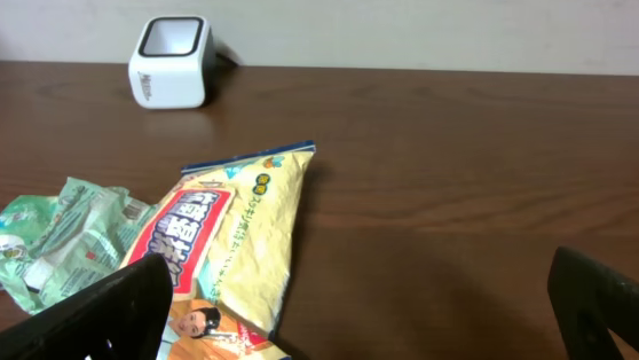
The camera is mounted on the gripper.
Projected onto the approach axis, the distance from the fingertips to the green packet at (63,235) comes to 5.1 inches.
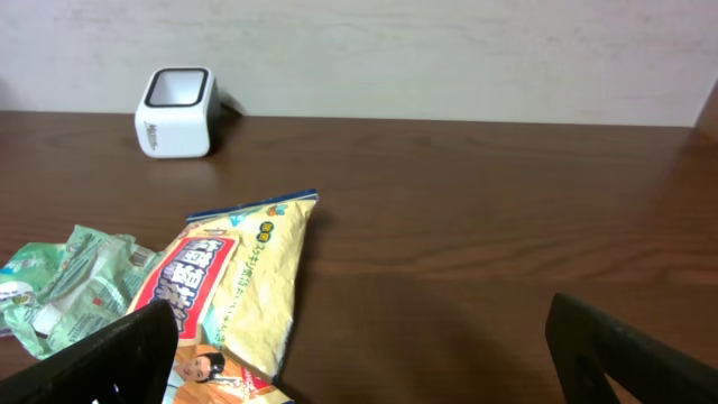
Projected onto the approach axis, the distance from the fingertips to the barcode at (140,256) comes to 6.9 inches.
